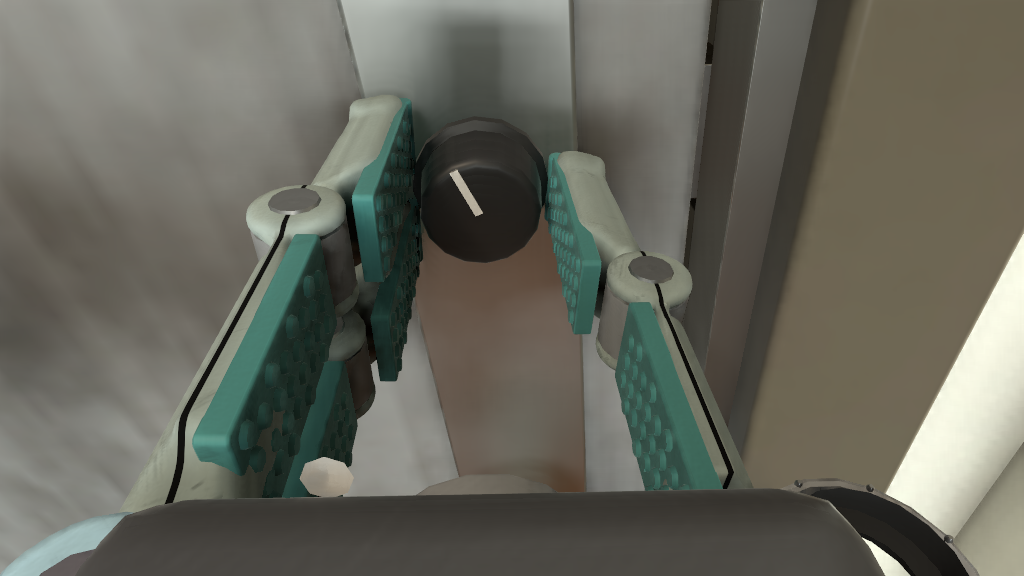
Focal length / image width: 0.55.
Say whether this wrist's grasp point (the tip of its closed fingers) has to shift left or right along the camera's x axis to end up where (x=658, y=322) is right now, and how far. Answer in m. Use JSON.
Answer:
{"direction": "right", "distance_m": 0.030}

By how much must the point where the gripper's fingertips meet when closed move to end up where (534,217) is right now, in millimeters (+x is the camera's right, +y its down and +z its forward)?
(12, -1, 1)

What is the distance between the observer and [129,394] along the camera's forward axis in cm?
19.1

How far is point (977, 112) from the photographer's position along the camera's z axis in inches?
4.45

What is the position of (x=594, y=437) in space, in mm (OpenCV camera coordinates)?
(31, 56, 216)

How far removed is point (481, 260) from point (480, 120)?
33 millimetres

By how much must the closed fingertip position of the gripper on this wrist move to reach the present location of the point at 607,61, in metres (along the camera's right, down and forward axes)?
(0.029, -0.037, 0.001)

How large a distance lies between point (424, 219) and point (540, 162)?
0.032 metres

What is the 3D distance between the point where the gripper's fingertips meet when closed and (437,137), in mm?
23

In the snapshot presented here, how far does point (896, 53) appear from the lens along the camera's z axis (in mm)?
105

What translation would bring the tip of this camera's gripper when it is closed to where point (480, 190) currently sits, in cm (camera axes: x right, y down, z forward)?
(0.0, -0.6, -0.4)

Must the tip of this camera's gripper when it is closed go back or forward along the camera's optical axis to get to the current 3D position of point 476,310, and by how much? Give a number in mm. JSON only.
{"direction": "forward", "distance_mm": 40}

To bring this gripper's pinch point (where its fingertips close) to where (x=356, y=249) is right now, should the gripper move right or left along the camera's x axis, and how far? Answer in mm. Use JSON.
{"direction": "left", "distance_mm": 22}

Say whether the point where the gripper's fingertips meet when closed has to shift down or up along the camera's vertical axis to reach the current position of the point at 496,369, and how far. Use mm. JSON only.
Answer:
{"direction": "down", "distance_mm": 42}

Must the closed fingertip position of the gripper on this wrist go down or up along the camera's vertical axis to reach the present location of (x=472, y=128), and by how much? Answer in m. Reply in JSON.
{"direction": "up", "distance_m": 0.022}

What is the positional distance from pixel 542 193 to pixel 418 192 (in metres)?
0.031

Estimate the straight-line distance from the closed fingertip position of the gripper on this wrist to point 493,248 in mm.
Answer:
8

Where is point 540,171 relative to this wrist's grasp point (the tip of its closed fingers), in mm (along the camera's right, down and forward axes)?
(14, -13, 9)

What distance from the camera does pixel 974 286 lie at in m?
0.141

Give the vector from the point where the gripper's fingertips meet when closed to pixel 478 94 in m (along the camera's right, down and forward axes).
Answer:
(-0.001, -0.029, 0.001)
